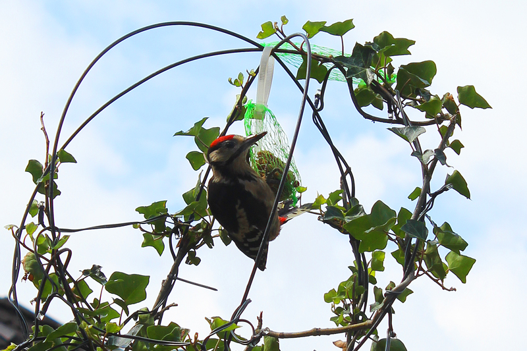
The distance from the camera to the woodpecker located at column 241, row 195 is 98.7 centimeters.
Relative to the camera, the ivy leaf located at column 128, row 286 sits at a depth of 77.2 centimeters.
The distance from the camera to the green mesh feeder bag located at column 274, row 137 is 100.3 centimeters.
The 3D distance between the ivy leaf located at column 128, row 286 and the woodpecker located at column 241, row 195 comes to 25.7 centimeters.
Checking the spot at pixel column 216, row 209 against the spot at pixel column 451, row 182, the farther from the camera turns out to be the spot at pixel column 216, row 209.
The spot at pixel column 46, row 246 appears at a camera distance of 79.6 centimeters.
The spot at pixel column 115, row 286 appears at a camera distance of 76.9 centimeters.
